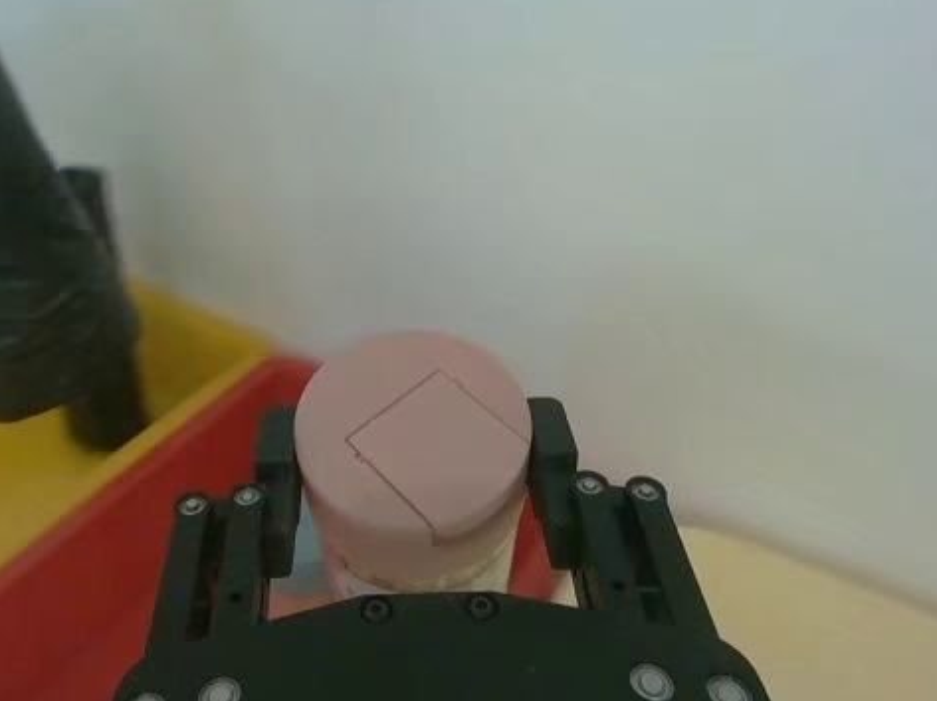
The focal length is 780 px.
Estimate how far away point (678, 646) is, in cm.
10.3
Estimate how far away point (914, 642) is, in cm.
25.7
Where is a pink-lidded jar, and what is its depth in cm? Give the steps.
Position in the image: (413, 420)
Edges: (301, 467), (526, 458)
Apparent span = √((526 − 301)² + (467 − 458)²) = 225 px
Actual span ≈ 4.6 cm
Depth = focal length × actual span / apparent span = 780 × 4.6 / 225 = 15.9 cm
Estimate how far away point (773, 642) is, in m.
0.29
